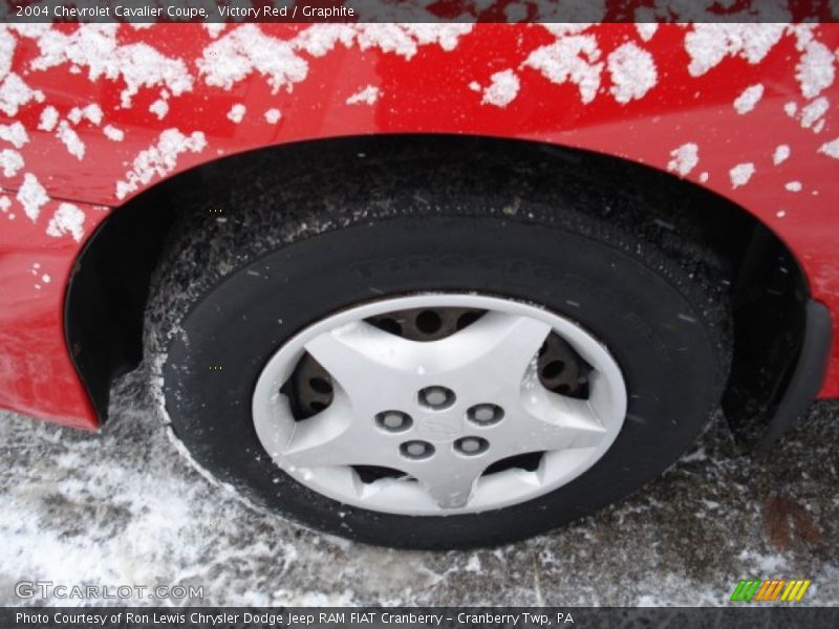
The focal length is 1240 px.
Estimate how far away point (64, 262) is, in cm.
123.8
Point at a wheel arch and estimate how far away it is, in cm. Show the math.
Position in the image: (663, 202)
Opposite edges: (86, 244), (804, 281)
Apparent span = sqrt((804 - 86)**2 + (281 - 244)**2) = 719 px
Physical span ~ 80.1 cm
Depth = focal length * physical span / apparent span = 1240 * 80.1 / 719 = 138.1 cm
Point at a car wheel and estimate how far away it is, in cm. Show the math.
Position in the image: (439, 363)
Opposite edges: (167, 359), (725, 367)
Apparent span = sqrt((725 - 167)**2 + (367 - 359)**2) = 558 px
Physical span ~ 60.1 cm
Depth = focal length * physical span / apparent span = 1240 * 60.1 / 558 = 133.6 cm
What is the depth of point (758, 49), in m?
1.07
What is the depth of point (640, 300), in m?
1.26
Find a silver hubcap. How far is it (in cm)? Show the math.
Position in the image: (438, 410)
Opposite edges: (256, 413), (624, 404)
Apparent span = sqrt((624 - 256)**2 + (413 - 404)**2) = 368 px
Physical span ~ 41.3 cm
Depth = focal length * physical span / apparent span = 1240 * 41.3 / 368 = 139.2 cm
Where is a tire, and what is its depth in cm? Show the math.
Position in the image: (426, 257)
Opposite edges: (149, 316), (728, 332)
Apparent span = sqrt((728 - 149)**2 + (332 - 316)**2) = 579 px
Physical span ~ 59.5 cm
Depth = focal length * physical span / apparent span = 1240 * 59.5 / 579 = 127.4 cm
